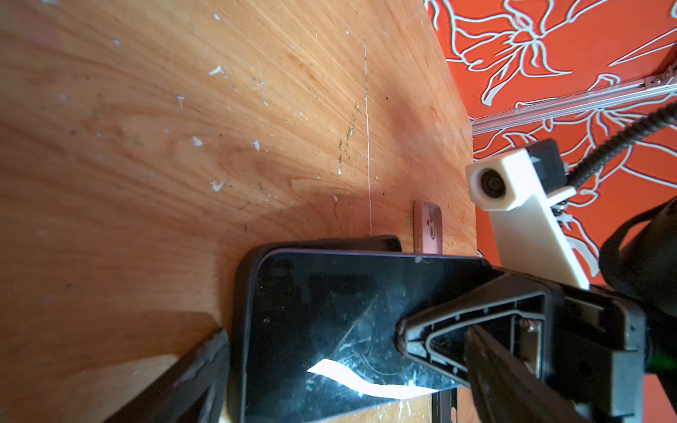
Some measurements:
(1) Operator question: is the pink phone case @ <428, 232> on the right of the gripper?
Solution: Yes
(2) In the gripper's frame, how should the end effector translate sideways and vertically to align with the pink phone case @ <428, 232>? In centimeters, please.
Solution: Shift 11.3 cm right and 8.2 cm down.
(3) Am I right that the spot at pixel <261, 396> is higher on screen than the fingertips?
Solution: No.
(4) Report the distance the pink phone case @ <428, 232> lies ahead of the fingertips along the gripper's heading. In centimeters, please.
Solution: Something like 19.7 cm.
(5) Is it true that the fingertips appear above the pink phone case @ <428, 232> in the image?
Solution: No.
